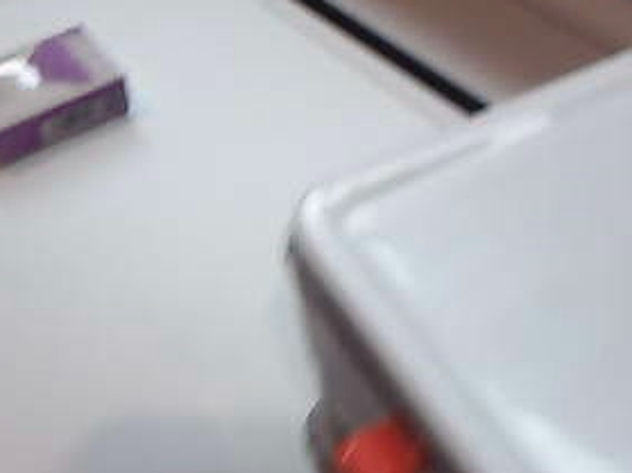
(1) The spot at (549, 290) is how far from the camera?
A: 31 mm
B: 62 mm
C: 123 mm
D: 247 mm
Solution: D
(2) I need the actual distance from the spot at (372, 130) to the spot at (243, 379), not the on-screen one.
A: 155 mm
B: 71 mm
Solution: A
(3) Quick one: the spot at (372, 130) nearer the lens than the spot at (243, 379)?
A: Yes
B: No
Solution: B
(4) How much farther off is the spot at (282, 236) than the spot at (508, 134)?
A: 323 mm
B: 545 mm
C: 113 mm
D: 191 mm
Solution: D
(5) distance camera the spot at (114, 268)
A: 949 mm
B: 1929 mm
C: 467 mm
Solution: C
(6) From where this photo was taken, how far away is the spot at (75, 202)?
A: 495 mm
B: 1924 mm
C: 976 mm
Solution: A
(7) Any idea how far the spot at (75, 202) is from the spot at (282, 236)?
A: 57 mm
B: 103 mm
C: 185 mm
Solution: B
